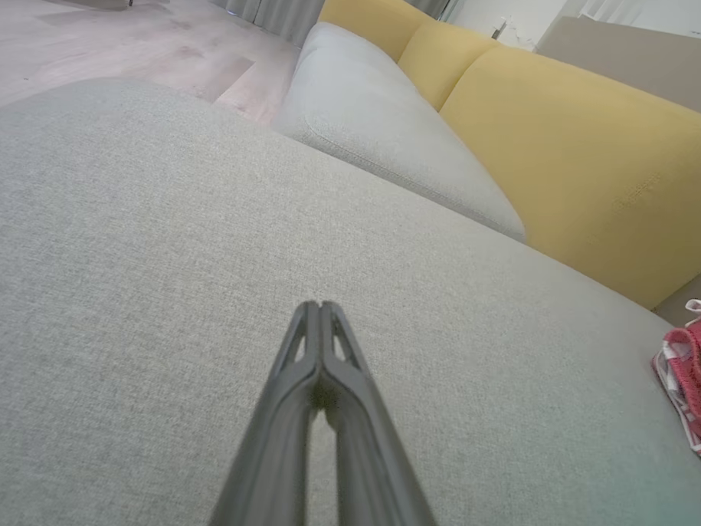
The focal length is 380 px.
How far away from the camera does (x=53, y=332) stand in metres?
0.160

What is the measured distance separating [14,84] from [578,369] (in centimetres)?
135.3

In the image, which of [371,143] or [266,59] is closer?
[371,143]

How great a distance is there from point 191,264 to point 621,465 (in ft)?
1.106

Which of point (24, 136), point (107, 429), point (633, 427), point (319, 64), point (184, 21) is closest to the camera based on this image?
point (107, 429)

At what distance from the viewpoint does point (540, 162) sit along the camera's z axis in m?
0.917

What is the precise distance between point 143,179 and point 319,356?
24.5 centimetres

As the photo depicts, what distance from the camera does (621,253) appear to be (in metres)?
0.759

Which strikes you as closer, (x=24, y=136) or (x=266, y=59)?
(x=24, y=136)

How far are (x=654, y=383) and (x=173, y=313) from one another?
463mm

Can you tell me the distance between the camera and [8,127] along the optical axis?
24.9cm

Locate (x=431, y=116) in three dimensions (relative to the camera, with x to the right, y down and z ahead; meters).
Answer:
(0.243, -0.443, 1.142)

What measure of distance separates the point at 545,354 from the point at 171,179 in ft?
1.119

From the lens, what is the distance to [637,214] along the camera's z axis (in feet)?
2.345

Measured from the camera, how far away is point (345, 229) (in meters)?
0.328

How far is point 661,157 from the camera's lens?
2.223 feet

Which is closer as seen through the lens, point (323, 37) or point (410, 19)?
point (323, 37)

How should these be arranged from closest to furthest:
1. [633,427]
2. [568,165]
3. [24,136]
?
[24,136]
[633,427]
[568,165]

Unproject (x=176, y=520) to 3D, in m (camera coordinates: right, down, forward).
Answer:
(-0.070, 0.104, 0.145)

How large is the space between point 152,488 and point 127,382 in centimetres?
4.6

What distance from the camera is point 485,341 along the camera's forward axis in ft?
1.004

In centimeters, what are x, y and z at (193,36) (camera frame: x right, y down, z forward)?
(-83.0, -120.3, 186.4)

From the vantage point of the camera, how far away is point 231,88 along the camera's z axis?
5.115 feet
